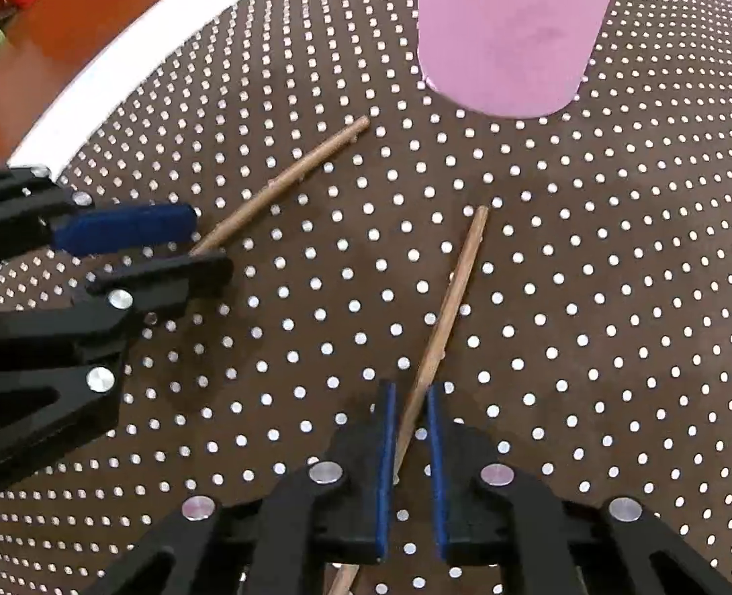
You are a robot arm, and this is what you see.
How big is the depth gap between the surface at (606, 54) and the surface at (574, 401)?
0.048 m.
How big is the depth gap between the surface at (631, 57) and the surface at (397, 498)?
0.048 m.
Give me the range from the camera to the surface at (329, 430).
0.137 m.
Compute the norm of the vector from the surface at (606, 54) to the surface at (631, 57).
0.018 m.
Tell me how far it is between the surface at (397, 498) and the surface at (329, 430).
0.033 m.
